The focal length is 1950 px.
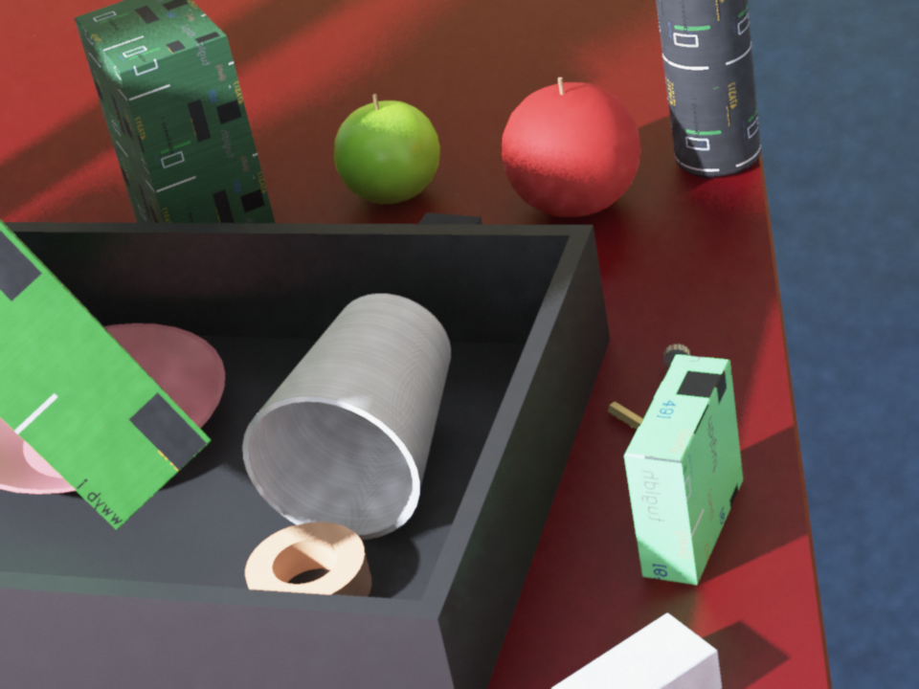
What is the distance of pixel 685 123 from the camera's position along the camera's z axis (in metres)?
1.178

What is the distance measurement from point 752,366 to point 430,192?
290 mm

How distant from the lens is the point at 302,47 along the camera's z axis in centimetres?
144.5

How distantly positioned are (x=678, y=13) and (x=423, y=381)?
306mm

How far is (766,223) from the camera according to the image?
1.146 m

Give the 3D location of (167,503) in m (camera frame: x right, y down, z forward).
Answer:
(-0.153, 0.083, 1.018)

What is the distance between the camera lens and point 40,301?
0.830m

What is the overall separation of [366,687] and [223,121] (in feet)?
1.387

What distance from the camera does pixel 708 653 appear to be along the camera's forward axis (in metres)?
0.836

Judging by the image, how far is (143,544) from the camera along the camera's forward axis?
99.4cm

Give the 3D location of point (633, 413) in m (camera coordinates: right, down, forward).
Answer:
(0.090, 0.036, 1.009)

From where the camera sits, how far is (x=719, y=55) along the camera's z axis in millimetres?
1145

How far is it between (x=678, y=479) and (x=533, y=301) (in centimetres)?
21.8

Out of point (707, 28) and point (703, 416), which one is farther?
point (707, 28)

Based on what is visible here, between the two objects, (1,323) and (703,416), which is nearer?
(1,323)

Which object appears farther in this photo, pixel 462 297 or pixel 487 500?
pixel 462 297

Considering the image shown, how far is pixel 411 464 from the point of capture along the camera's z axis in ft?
3.043

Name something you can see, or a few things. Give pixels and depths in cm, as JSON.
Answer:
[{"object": "box", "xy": [174, 113], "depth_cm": 112.9}]
